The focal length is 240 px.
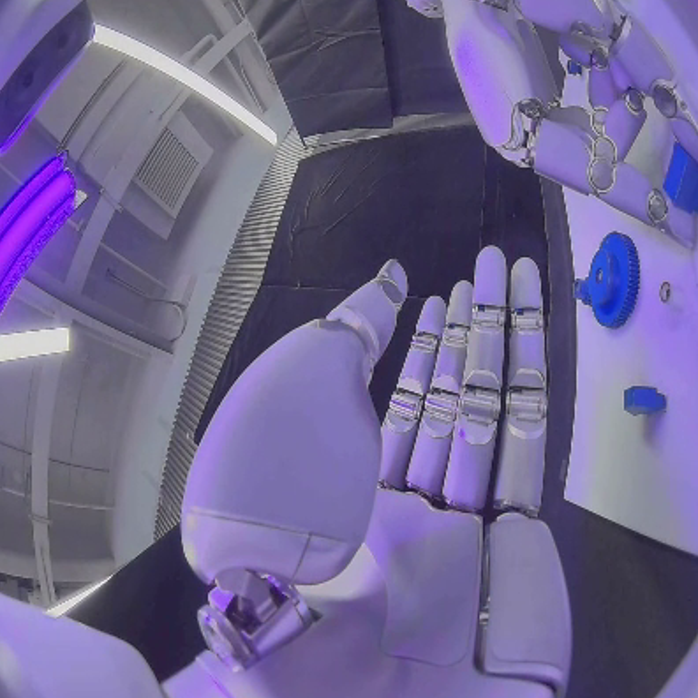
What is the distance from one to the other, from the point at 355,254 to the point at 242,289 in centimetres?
81.5

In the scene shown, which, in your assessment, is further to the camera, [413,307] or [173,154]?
[173,154]

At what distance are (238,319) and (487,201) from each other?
52.67 inches

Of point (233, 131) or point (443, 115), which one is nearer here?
point (443, 115)

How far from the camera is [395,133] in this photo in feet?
3.46

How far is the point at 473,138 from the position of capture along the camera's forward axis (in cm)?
80.3

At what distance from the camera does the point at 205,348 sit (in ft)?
4.82

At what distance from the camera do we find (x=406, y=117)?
106.6cm

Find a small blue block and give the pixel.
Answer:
(640, 399)

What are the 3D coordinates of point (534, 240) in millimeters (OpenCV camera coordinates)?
(577, -272, 588)

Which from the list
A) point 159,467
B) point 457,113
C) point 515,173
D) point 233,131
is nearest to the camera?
point 515,173

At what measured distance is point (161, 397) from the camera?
60.42 inches

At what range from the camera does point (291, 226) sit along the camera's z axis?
123.7cm

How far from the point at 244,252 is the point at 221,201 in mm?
711

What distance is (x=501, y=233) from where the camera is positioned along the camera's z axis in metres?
0.66

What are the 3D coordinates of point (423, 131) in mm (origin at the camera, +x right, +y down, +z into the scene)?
(357, -847, 956)

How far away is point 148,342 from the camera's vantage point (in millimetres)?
1552

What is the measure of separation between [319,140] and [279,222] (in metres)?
0.55
